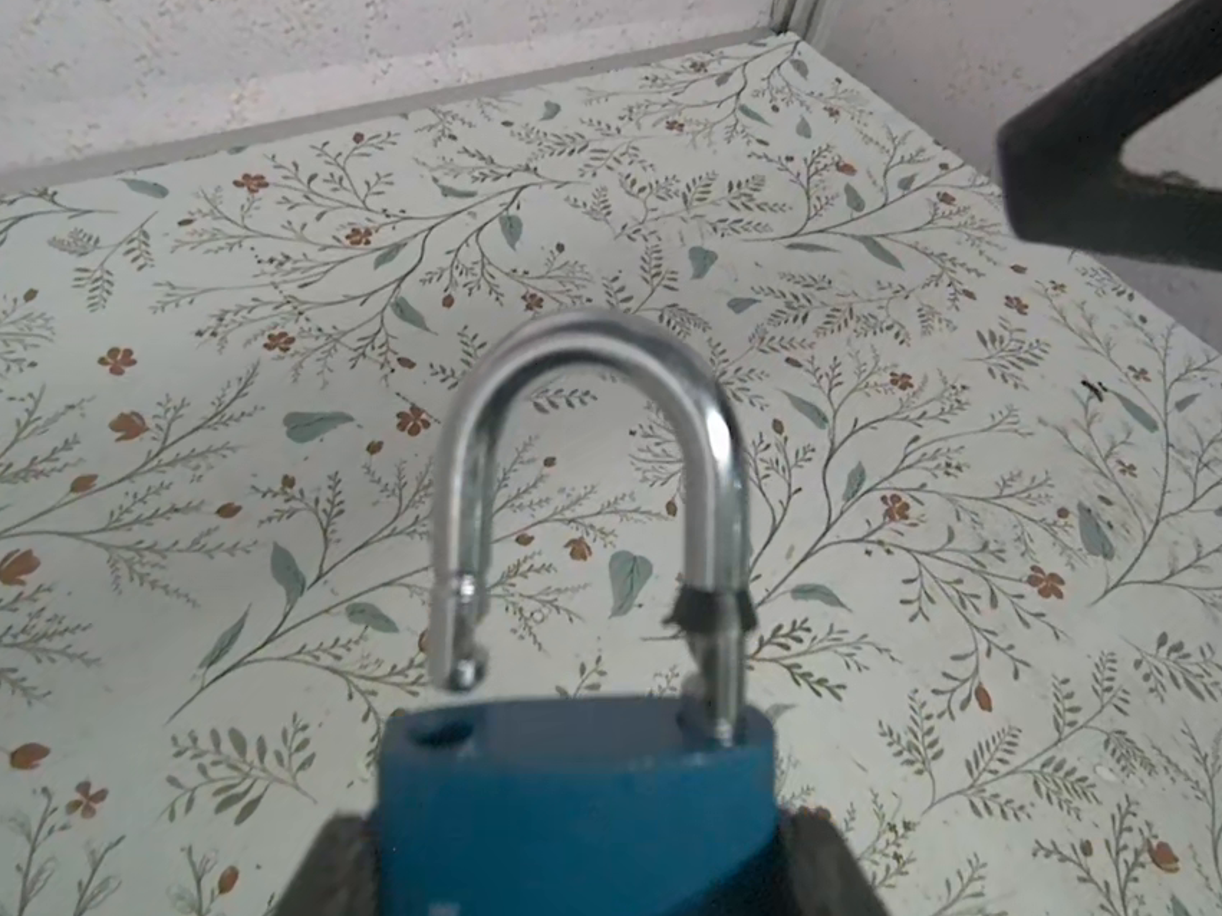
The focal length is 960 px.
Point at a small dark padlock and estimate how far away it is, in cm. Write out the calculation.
Pixel: (576, 819)
Edges: (384, 740), (773, 740)
Size in pixels = 773 − 384 = 389 px
Actual size ≈ 3.6 cm
Depth = focal length × actual size ÷ size in pixels = 960 × 3.6 ÷ 389 = 8.9 cm
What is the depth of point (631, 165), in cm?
65.5
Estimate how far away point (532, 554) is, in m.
0.427
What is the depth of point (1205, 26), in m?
0.125
